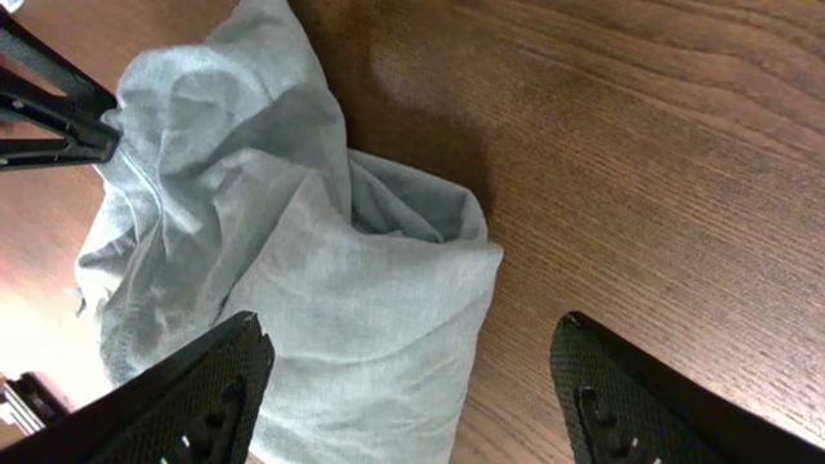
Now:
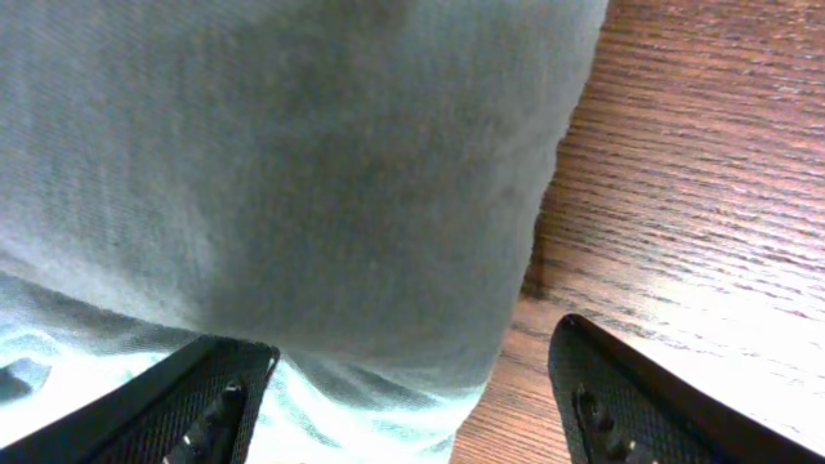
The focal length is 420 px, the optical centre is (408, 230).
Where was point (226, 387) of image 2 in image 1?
on the gripper
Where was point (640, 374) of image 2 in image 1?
on the gripper
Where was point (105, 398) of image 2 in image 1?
on the gripper
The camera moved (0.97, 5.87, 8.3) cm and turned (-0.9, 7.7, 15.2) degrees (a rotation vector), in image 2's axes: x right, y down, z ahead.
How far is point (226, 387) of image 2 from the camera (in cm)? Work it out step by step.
In image 1: it moves with the camera, so can't triangulate
Depth ≈ 8.5 cm
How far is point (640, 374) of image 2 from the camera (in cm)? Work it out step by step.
In image 1: it moves with the camera, so can't triangulate
Depth ≈ 6.5 cm
